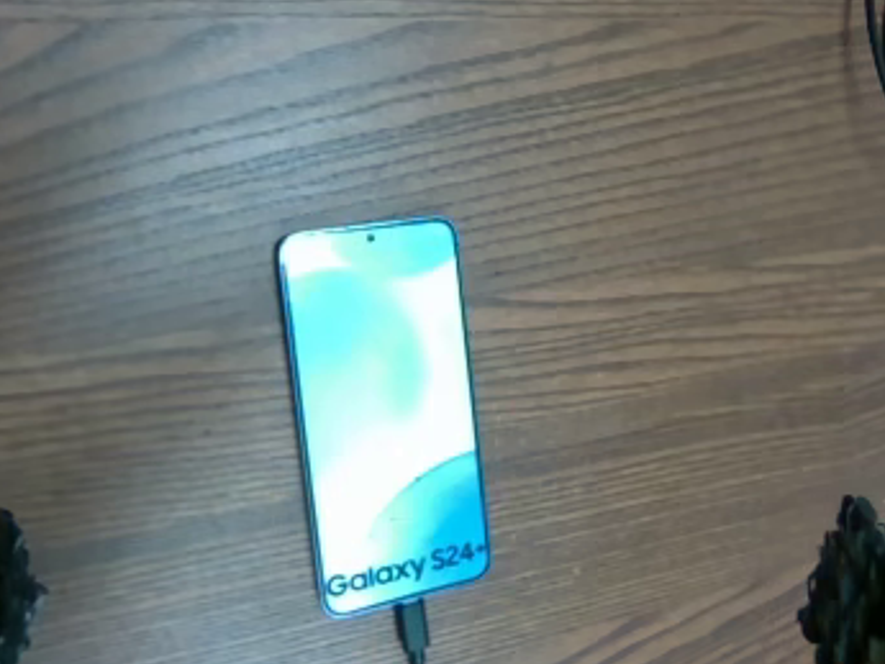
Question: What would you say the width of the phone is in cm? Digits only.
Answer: 7.4

